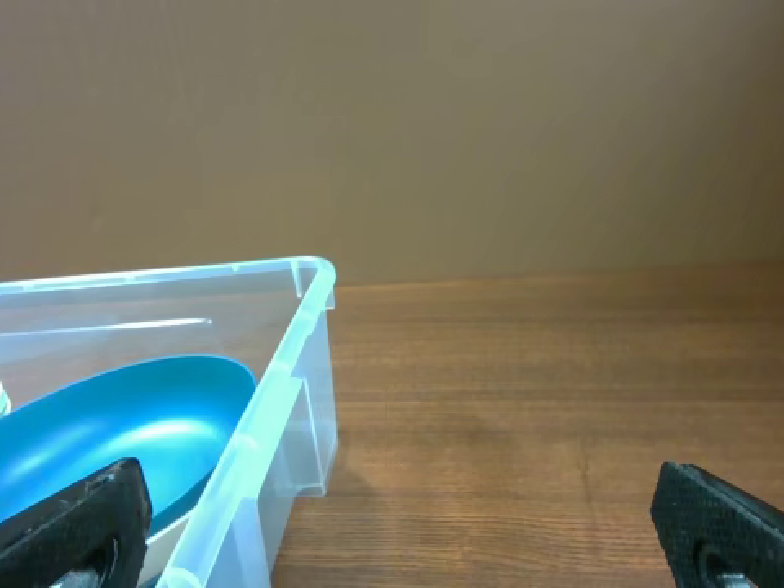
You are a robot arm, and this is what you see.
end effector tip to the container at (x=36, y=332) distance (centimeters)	41.4
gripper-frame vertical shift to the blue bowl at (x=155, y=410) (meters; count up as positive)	-0.161
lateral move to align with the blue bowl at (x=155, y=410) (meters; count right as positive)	-0.185
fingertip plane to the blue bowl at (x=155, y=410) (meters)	0.232
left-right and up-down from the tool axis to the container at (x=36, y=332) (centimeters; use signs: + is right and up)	(-28.7, -12.1)
